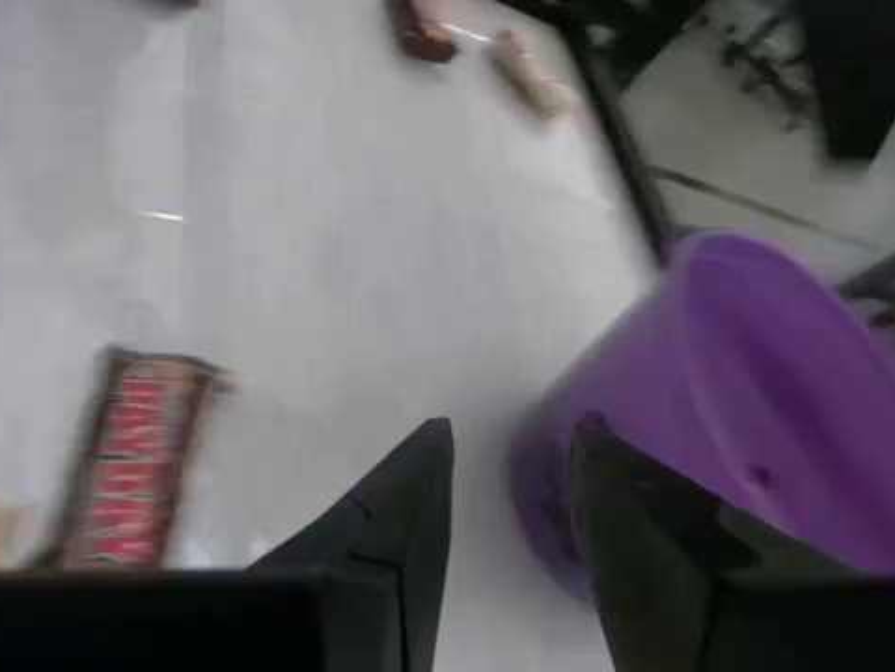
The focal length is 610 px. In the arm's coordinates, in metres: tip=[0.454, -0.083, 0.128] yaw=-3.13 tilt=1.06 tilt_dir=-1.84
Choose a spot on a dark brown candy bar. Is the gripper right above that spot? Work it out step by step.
Dark brown candy bar: at (155, 385)
Spot straight below the gripper: (311, 601)
Gap right in the picture ≈ -0.065 m
Gap up in the picture ≈ 0.051 m
Picture right, in the arm's axes = (cos(yaw), sin(yaw)) = (cos(-3.13), sin(-3.13)) = (-1.000, -0.012)
Picture up, in the arm's axes = (-sin(yaw), cos(yaw)) = (0.012, -1.000)
Move = gap right × picture right + gap up × picture up = -0.065 × (-1.000, -0.012) + 0.051 × (0.012, -1.000) = (0.066, -0.050) m
New position = tip + move = (0.454, -0.083) + (0.066, -0.050) = (0.520, -0.133) m
Distance to move = √(0.066² + (-0.050)²) = 0.083 m
Lined up (within 0.02 m)? 0.083 ≥ 0.02, so no
